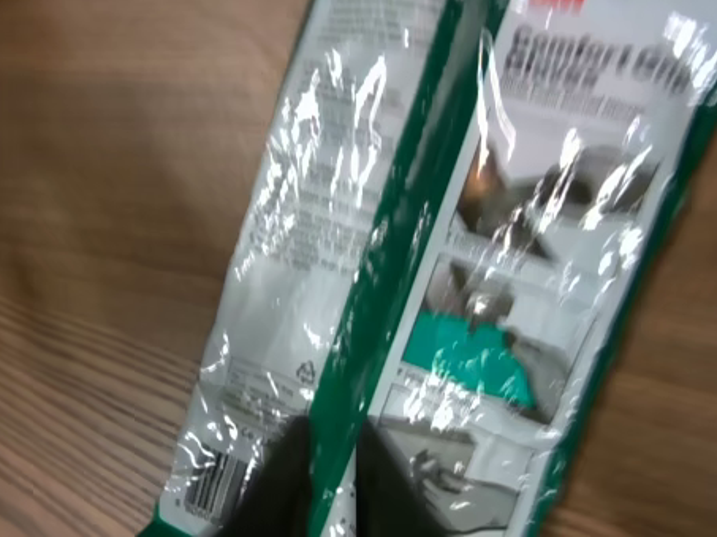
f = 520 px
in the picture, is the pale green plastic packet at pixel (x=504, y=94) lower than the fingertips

No.

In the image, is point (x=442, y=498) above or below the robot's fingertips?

In the image, point (x=442, y=498) is below the robot's fingertips.

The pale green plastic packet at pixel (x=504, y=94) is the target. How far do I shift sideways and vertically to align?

5.7 centimeters right and 4.8 centimeters up to line up with the pale green plastic packet.

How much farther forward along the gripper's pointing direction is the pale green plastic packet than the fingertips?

10.5 centimeters ahead.

